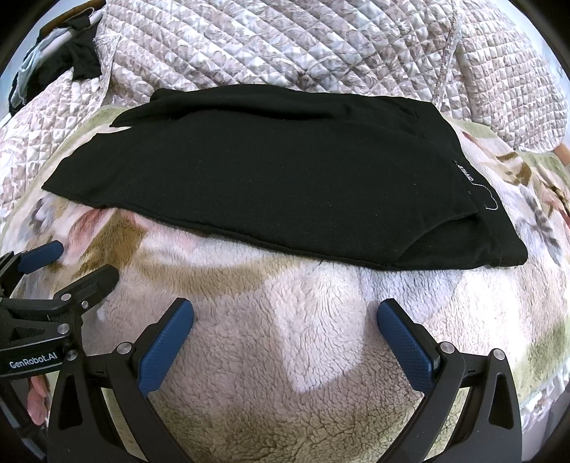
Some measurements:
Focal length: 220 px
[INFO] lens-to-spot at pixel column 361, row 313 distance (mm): 103
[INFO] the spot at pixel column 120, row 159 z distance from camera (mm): 193
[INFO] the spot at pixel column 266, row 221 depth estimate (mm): 133
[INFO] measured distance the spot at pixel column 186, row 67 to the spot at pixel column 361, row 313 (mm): 504
